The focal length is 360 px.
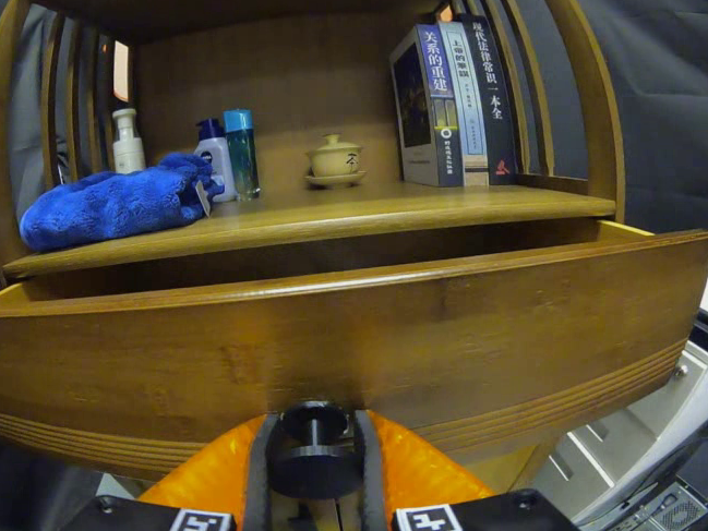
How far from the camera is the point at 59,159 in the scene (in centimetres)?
30.8

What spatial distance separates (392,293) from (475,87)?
403 millimetres

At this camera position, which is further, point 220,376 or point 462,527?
point 220,376

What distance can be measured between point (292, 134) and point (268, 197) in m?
0.185

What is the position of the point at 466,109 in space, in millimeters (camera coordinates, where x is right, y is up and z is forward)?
(147, 226, 400)

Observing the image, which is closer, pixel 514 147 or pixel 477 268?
pixel 477 268

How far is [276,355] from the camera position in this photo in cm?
13.5

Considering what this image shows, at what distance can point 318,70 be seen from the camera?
0.539 m

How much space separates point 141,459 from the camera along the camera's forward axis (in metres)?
0.142

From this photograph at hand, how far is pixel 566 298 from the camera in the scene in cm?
15.0

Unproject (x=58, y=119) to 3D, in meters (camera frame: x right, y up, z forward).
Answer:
(-0.368, 0.223, 0.300)

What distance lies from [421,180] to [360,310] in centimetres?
41.2

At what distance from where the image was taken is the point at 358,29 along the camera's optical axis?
20.33 inches

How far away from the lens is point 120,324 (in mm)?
122

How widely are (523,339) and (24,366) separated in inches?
10.16

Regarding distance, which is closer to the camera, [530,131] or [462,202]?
[462,202]

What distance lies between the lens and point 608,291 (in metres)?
0.154
